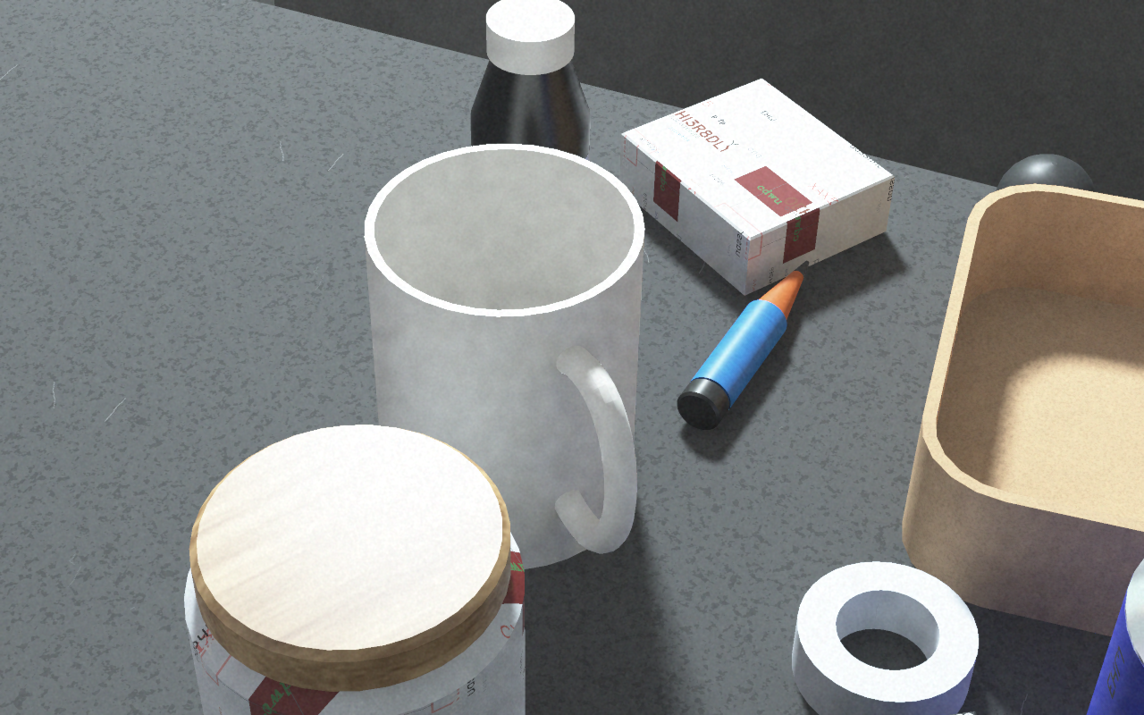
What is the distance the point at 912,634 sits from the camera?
0.595 meters

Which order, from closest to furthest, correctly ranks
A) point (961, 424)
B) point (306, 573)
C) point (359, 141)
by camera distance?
point (306, 573) < point (961, 424) < point (359, 141)

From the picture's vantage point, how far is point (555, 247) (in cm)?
62.8

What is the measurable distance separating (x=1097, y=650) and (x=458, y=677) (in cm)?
24.3

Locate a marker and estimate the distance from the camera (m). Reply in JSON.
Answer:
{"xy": [739, 355], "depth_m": 0.674}

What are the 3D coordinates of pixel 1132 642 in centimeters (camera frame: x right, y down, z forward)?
(13.9, 7.1, 46.3)

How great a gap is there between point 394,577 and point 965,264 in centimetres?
29.2

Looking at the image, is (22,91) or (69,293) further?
(22,91)

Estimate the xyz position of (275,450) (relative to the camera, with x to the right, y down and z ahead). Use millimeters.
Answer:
(-77, 24, 484)

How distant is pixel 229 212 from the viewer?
0.759 meters

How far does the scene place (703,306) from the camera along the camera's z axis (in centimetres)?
72.0

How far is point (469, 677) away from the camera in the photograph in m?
0.454

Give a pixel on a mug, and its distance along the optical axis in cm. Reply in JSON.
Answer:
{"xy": [516, 359], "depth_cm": 55.5}

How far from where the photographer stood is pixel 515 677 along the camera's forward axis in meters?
0.480

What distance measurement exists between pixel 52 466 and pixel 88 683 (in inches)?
3.90

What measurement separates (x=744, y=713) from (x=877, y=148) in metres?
0.668

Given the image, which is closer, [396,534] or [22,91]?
[396,534]

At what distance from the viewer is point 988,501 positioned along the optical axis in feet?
1.899

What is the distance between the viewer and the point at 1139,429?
0.667 meters
